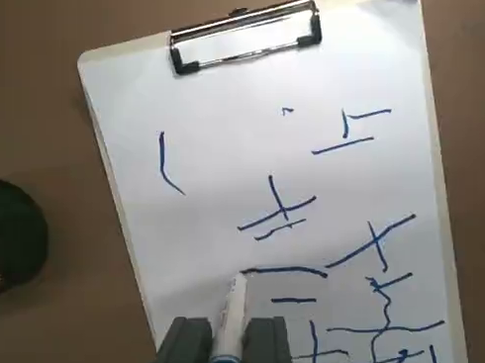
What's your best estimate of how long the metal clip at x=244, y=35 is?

9.6 centimetres.

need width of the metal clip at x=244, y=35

3.1 centimetres.

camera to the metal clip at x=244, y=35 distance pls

24.1 centimetres.

